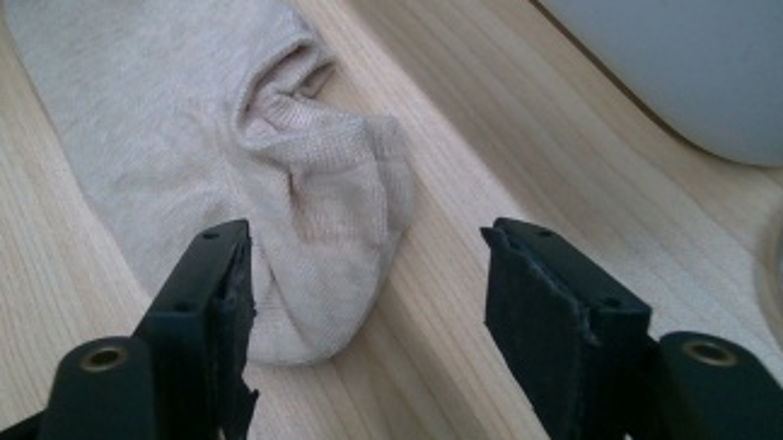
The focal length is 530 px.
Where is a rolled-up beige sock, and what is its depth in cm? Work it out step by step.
Pixel: (177, 64)
Edge pixels: (104, 222), (315, 33)
Span in pixels = sqrt((315 - 104)^2 + (222 - 33)^2) = 283 px
True span: about 9.0 cm
Distance = focal length * true span / span in pixels = 530 * 9.0 / 283 = 16.9 cm
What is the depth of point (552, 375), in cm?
7.8
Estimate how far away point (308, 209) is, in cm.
15.4
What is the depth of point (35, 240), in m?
0.164
